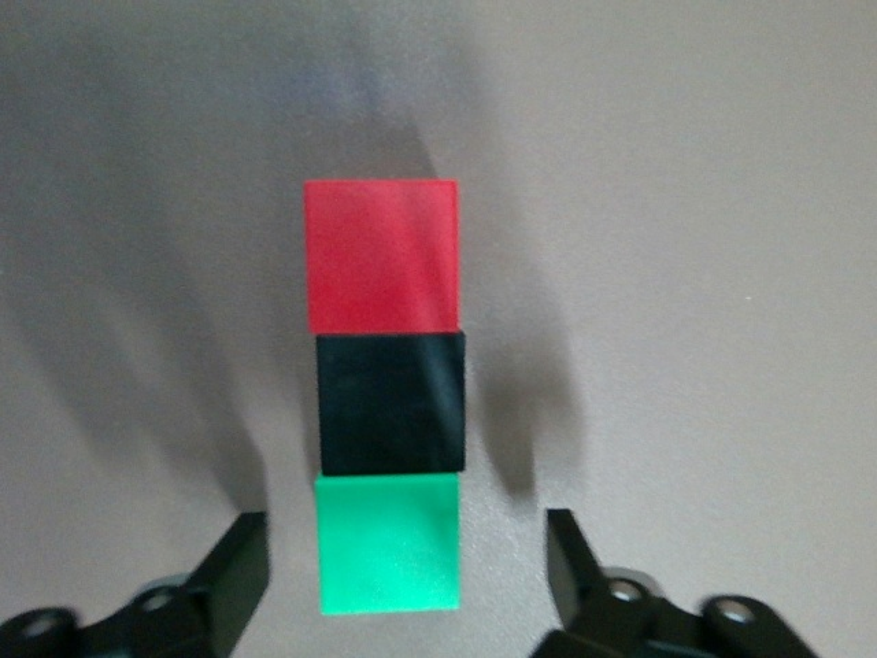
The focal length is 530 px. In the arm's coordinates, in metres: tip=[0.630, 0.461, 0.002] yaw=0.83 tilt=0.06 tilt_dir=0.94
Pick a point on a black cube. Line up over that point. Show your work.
Black cube: pixel (391, 405)
Where the gripper would land: (406, 524)
Gap right in the picture: about -0.004 m
Gap up in the picture: about 0.045 m
Picture right, in the arm's axes = (cos(yaw), sin(yaw)) = (cos(0.83), sin(0.83)) = (0.675, 0.738)
Picture up, in the arm's axes = (-sin(yaw), cos(yaw)) = (-0.738, 0.675)
Move = gap right * picture right + gap up * picture up = -0.004 * (0.675, 0.738) + 0.045 * (-0.738, 0.675) = (-0.036, 0.027) m
Target = tip + move = (0.630, 0.461) + (-0.036, 0.027) = (0.594, 0.488) m
Length of the move = sqrt((-0.036)^2 + 0.027^2) = 0.045 m
Lined up before the move (within 0.02 m)? 0.045 >= 0.02, so no
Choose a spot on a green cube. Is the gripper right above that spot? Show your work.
Green cube: pixel (391, 544)
Where the gripper would land: (406, 524)
Gap right in the picture: about -0.005 m
Gap up in the picture: about 0.009 m, ignoring height (the point only appears below the landing spot because of the viewpoint)
Picture right, in the arm's axes = (cos(yaw), sin(yaw)) = (cos(0.83), sin(0.83)) = (0.675, 0.738)
Picture up, in the arm's axes = (-sin(yaw), cos(yaw)) = (-0.738, 0.675)
Move = gap right * picture right + gap up * picture up = -0.005 * (0.675, 0.738) + 0.009 * (-0.738, 0.675) = (-0.010, 0.002) m
Target = tip + move = (0.630, 0.461) + (-0.010, 0.002) = (0.620, 0.463) m
Length of the move = sqrt((-0.010)^2 + 0.002^2) = 0.010 m
Lined up (within 0.02 m)? 0.010 < 0.02, so yes
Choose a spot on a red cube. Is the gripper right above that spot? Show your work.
Red cube: pixel (383, 255)
Where the gripper would land: (406, 524)
Gap right in the picture: about -0.005 m
Gap up in the picture: about 0.081 m
Picture right, in the arm's axes = (cos(yaw), sin(yaw)) = (cos(0.83), sin(0.83)) = (0.675, 0.738)
Picture up, in the arm's axes = (-sin(yaw), cos(yaw)) = (-0.738, 0.675)
Move = gap right * picture right + gap up * picture up = -0.005 * (0.675, 0.738) + 0.081 * (-0.738, 0.675) = (-0.063, 0.051) m
Target = tip + move = (0.630, 0.461) + (-0.063, 0.051) = (0.567, 0.512) m
Length of the move = sqrt((-0.063)^2 + 0.051^2) = 0.081 m
Lined up (within 0.02 m)? 0.081 >= 0.02, so no
